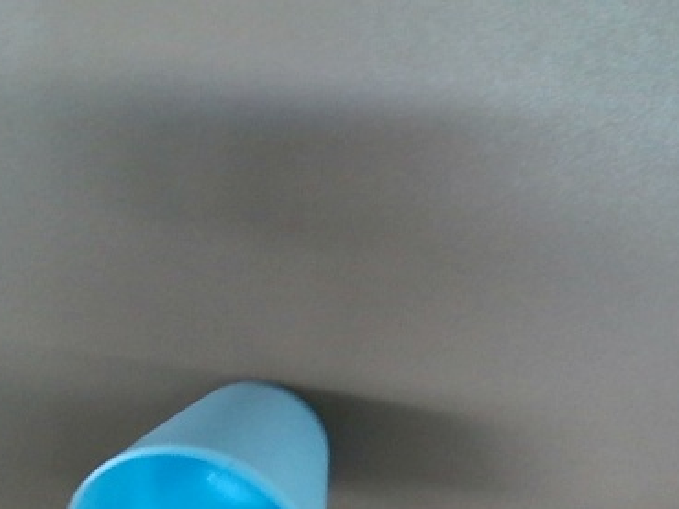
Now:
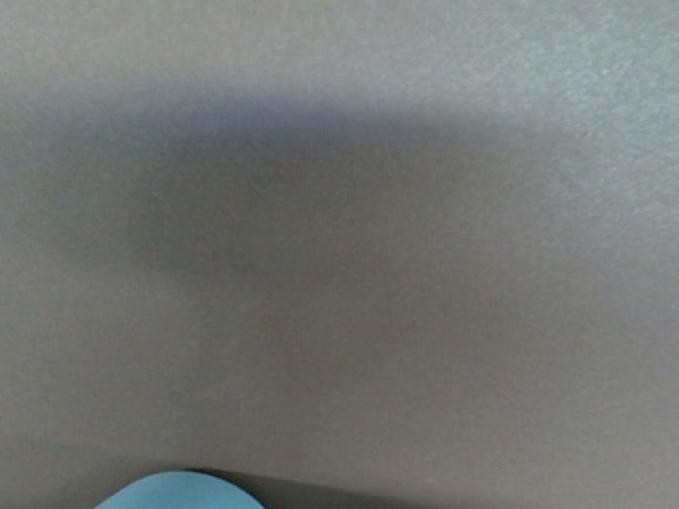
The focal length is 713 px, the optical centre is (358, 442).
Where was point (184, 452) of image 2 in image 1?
[253, 370]
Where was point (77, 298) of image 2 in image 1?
[181, 255]
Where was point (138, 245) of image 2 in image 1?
[228, 217]
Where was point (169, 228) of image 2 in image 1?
[251, 205]
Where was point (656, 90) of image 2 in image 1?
[591, 116]
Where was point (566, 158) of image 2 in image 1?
[530, 161]
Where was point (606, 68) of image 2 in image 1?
[558, 100]
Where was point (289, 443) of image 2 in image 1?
[331, 363]
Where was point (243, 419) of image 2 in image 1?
[298, 345]
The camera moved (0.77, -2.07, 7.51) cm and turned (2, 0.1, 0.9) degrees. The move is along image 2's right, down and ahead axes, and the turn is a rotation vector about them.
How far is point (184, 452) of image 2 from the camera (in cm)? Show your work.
Match in image 1: (253, 370)
Lens distortion: small
Without the rotation = (253, 370) rotated by (-2, -0.1, -0.9) degrees = (251, 397)
Shift in x = 251 - 184 = 67 px
Pixels from centre = 251 - 358 = -107 px
Depth = (focal length * move right - pixels from centre * move ahead) / shift = (713 * 0.77 - (-107) * 7.51) / 67 = (549.01 - (-803.57)) / 67 = 1352.58 / 67 = 20.2 cm
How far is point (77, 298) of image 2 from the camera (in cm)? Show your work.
Match in image 1: (181, 255)
Lens distortion: small
Without the rotation = (181, 255) rotated by (-2, -0.1, -0.9) degrees = (178, 284)
Shift in x = 178 - 77 = 101 px
Pixels from centre = 178 - 358 = -180 px
Depth = (focal length * move right - pixels from centre * move ahead) / shift = (713 * 0.77 - (-180) * 7.51) / 101 = (549.01 - (-1351.8)) / 101 = 1900.81 / 101 = 18.8 cm
